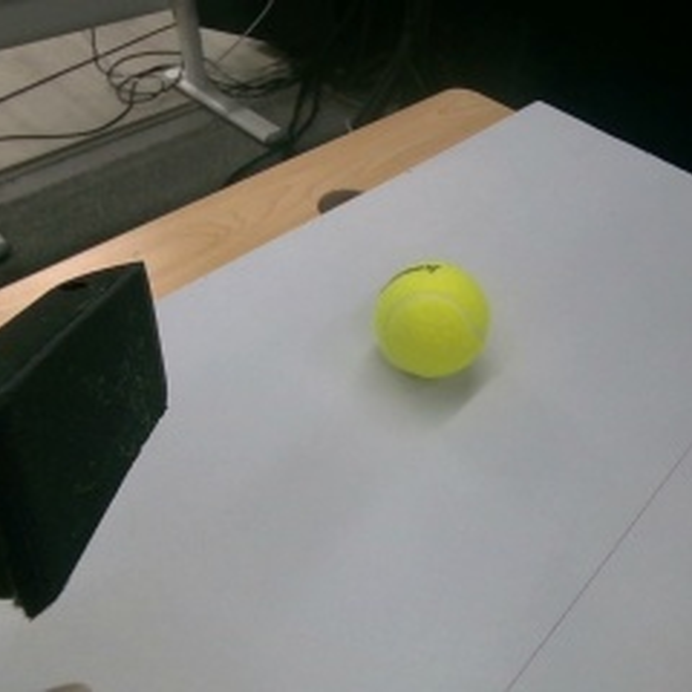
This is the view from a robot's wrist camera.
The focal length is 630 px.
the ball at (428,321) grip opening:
6.4 cm
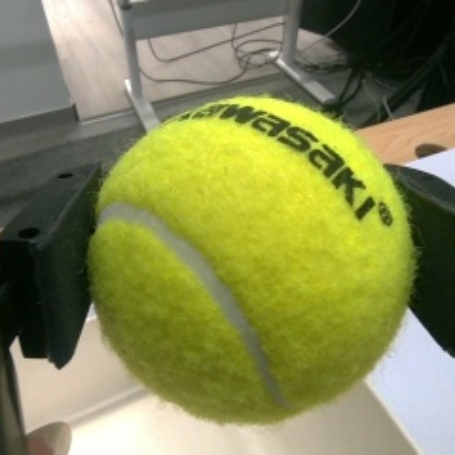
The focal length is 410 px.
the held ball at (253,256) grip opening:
5.6 cm
